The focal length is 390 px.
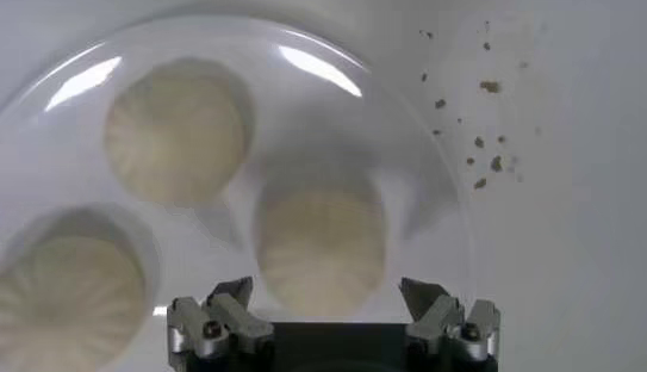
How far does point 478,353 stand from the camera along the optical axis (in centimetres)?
14.6

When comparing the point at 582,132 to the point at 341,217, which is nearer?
the point at 341,217

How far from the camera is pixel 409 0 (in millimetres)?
275

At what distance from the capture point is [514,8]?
0.939ft

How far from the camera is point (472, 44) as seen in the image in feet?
0.92

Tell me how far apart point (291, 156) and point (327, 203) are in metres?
0.04

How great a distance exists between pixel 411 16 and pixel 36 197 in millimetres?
268

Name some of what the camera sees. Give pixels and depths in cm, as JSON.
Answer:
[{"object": "adjacent bun", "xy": [176, 136], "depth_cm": 24.3}, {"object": "steamed bun", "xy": [321, 249], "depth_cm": 25.7}]

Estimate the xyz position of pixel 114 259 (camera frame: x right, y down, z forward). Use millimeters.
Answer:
(-124, 44, 226)

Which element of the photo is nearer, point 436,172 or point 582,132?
point 436,172

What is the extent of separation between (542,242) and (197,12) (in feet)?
0.94

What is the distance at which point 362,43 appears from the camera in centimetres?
26.9

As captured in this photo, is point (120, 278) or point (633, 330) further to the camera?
point (633, 330)

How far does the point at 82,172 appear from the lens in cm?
23.2

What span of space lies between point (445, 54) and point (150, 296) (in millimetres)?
255

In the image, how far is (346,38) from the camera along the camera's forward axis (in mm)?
267

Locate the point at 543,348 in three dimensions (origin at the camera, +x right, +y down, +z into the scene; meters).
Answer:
(0.159, 0.118, 0.284)

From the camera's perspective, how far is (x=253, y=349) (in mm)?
143
